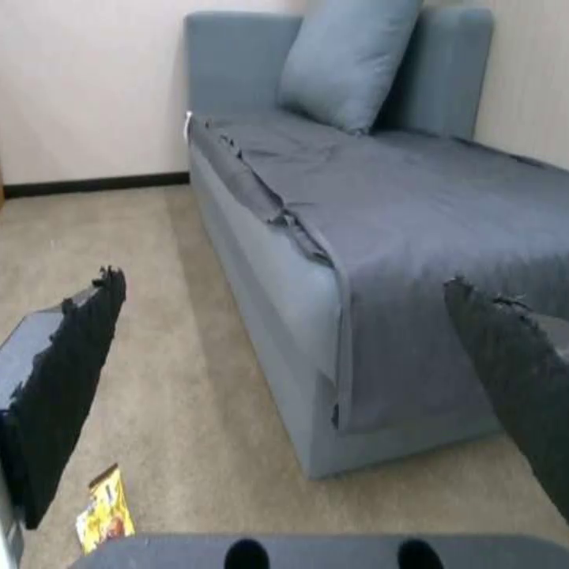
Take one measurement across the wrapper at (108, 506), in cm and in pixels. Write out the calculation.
Real size ≈ 7.6 cm
Edges: (78, 515), (126, 502)
Size in the image = sqrt((126 - 78)^2 + (515 - 502)^2) = 50 px
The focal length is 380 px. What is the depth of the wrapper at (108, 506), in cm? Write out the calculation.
Depth = focal length * real size / size in the image = 380 * 7.6 / 50 = 57.8 cm
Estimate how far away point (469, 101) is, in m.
1.15
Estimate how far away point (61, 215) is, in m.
1.55
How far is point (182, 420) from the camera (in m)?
0.75
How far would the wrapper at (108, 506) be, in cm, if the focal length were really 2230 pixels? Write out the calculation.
Depth = focal length * real size / size in the image = 2230 * 7.6 / 50 = 339.0 cm
